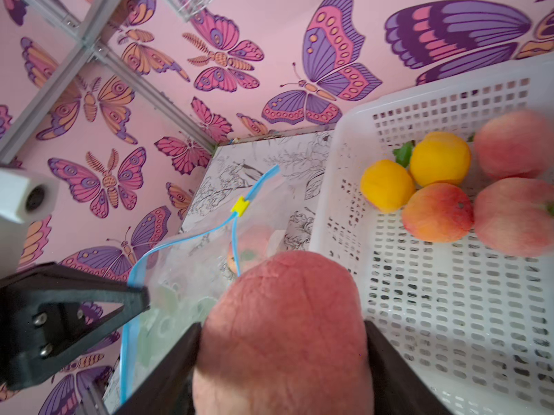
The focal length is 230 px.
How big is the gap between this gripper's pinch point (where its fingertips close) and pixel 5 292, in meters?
0.183

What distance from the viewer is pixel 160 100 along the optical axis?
69.9 centimetres

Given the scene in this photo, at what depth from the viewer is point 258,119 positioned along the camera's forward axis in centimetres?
63.5

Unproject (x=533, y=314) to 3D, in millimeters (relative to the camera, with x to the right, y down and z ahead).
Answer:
(259, 101, 233)

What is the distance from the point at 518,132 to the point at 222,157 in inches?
26.09

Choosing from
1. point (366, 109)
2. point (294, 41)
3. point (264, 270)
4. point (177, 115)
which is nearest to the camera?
point (264, 270)

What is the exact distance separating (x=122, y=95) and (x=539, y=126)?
32.80 inches

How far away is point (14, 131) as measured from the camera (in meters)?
0.488

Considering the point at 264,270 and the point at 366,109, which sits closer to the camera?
the point at 264,270

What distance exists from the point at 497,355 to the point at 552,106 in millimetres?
257

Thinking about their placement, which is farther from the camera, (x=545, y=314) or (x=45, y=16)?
(x=45, y=16)

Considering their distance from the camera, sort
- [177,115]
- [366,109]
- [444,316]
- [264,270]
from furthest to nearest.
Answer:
[177,115] → [366,109] → [444,316] → [264,270]

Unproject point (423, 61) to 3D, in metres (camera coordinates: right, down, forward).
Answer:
(0.231, -0.214, 0.360)

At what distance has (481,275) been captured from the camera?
268mm

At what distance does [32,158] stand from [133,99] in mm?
269

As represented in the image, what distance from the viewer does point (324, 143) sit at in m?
0.510

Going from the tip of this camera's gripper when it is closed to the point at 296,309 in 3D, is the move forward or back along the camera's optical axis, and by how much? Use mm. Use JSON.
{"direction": "back", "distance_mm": 22}

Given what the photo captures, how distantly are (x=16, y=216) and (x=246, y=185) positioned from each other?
1.516ft

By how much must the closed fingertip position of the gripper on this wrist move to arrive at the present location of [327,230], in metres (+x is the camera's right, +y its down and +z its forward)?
(0.063, -0.022, 0.206)

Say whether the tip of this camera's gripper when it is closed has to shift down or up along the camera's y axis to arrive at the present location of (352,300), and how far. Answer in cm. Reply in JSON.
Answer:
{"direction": "up", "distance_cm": 1.9}

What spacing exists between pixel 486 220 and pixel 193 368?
0.297 meters

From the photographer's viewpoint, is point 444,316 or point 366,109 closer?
point 444,316

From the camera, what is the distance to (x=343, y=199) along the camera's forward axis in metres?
0.329

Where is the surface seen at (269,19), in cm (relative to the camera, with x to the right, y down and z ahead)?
(-1.3, -29.6, 39.0)

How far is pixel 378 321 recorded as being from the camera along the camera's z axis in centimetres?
30.9

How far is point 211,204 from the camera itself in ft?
2.188

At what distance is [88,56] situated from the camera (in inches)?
22.26
